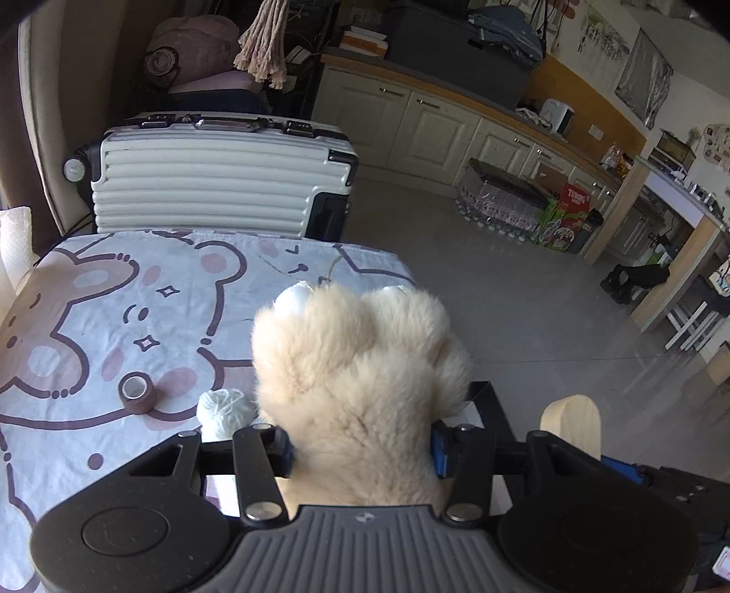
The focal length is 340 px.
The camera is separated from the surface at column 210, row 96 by 0.546 metres.
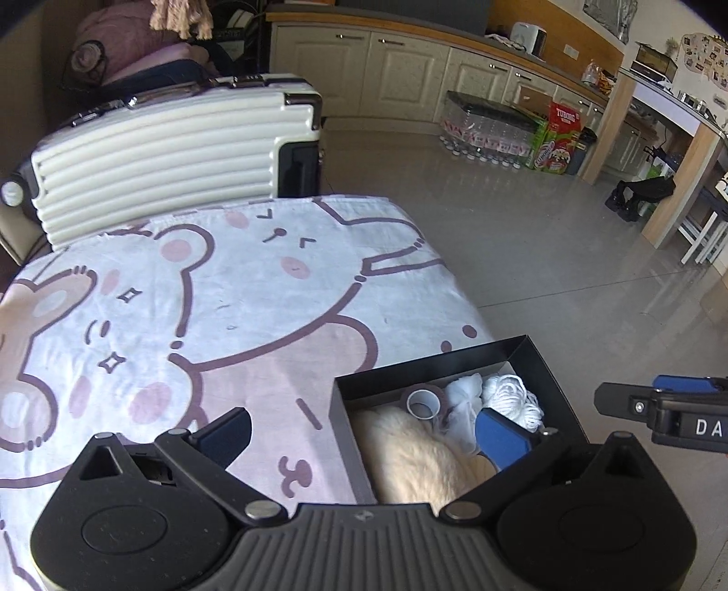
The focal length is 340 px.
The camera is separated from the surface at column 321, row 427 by 0.296 metres.
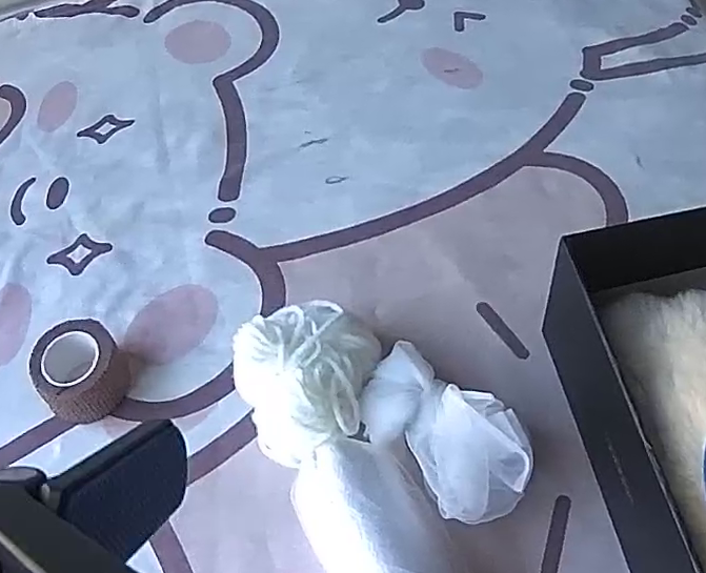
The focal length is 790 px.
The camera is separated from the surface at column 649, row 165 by 0.420 metres.
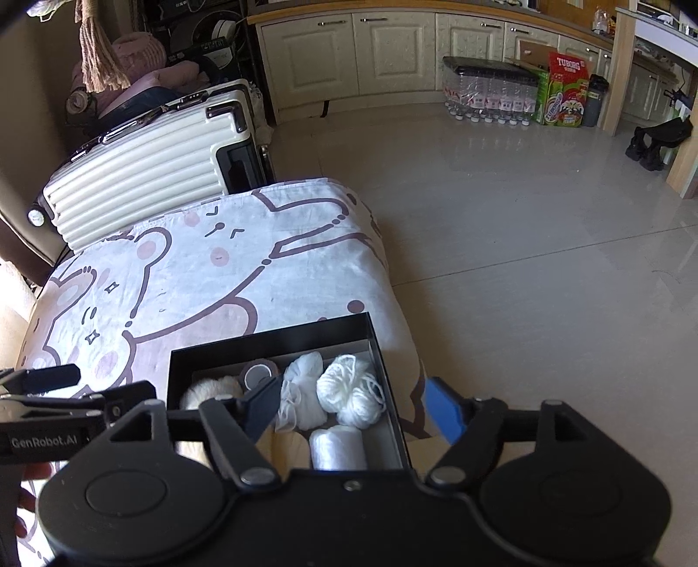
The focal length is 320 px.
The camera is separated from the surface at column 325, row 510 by 0.048 metres.
